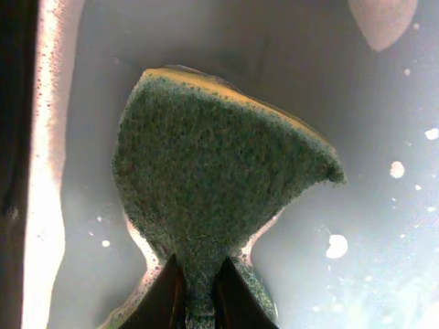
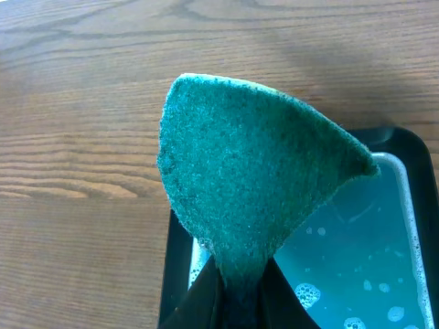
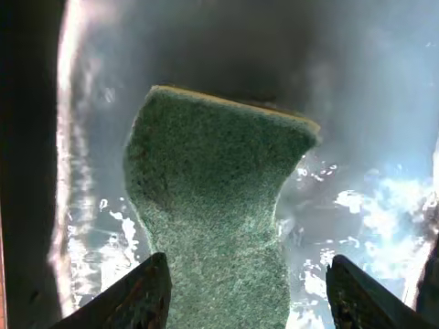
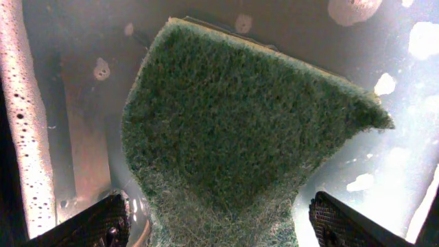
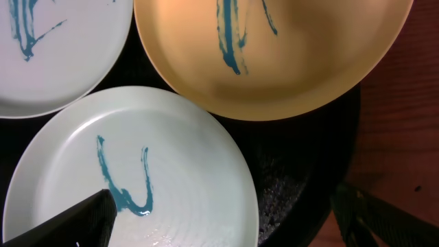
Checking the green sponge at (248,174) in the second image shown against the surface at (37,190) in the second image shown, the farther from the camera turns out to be the surface at (37,190) in the second image shown.
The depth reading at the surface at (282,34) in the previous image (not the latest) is 3.0 inches.
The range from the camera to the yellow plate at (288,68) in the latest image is 6.4 inches.
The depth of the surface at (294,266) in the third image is 5.6 inches.
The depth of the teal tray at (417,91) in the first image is 3.9 inches.
